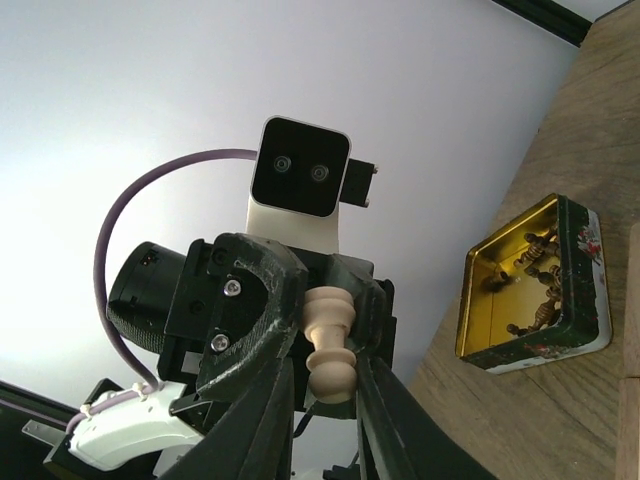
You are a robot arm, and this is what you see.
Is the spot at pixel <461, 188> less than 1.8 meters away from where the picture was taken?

yes

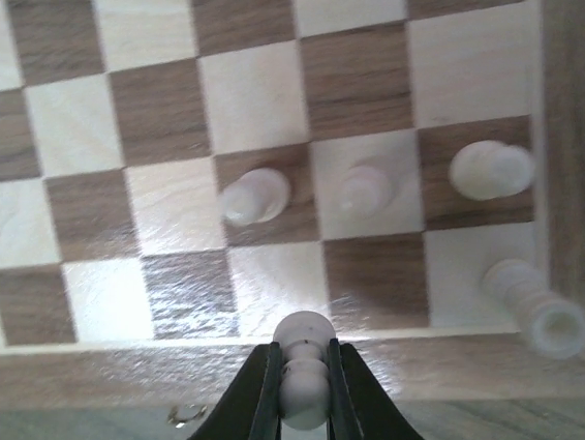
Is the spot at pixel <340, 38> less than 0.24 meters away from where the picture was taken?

yes

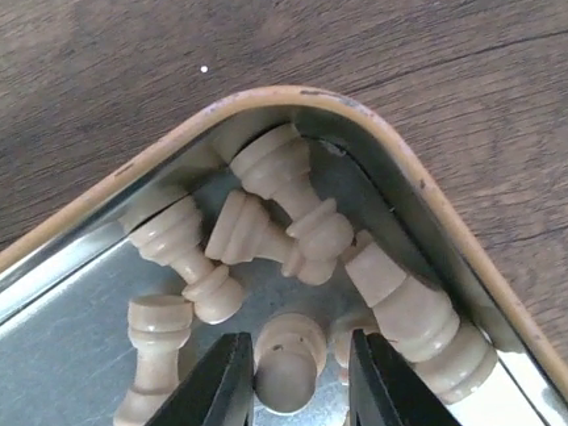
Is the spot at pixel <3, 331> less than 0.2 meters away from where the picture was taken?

yes

